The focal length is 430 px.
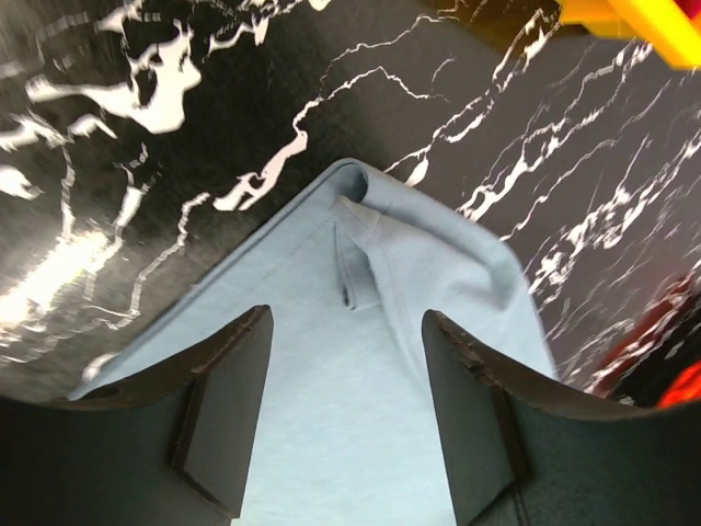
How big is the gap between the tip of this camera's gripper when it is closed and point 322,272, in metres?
0.081

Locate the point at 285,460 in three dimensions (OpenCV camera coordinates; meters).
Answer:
(-0.043, 0.126, 0.275)

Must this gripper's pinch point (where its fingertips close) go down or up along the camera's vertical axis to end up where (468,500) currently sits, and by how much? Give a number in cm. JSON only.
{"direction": "down", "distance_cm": 3.2}

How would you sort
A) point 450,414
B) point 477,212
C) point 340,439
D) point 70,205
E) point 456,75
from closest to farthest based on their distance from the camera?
point 450,414 → point 70,205 → point 456,75 → point 477,212 → point 340,439

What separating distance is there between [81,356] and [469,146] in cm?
22.1

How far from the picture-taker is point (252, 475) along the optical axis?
0.266 metres

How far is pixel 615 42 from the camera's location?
0.861 ft

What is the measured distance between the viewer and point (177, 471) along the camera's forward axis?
0.238 ft

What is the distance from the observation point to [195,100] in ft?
0.544

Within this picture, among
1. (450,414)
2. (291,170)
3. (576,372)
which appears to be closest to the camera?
(450,414)

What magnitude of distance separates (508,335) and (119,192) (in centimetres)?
27.4

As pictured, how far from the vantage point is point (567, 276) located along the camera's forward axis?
1.136 ft

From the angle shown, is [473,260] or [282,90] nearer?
[282,90]

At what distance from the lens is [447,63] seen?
212 millimetres

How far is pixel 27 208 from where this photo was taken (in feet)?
0.507

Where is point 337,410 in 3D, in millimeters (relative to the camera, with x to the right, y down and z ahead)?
(-9, 94, 279)

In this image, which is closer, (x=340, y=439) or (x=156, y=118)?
(x=156, y=118)

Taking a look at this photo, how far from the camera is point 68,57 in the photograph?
14.3cm

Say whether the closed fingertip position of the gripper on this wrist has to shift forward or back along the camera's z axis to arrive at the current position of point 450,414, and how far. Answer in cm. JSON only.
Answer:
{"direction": "back", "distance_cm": 3.8}

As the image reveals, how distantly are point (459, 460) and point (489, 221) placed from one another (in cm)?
19.9

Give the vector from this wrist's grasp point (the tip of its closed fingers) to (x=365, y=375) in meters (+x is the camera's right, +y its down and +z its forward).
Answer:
(0.010, 0.051, 0.128)

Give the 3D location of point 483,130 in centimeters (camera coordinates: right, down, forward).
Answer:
(7.5, -7.7, 24.1)

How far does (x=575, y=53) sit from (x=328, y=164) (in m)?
0.170

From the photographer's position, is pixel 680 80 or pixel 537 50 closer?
pixel 537 50

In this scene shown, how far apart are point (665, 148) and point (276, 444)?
0.369 meters

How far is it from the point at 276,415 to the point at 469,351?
0.181 metres

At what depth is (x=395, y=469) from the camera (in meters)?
0.341
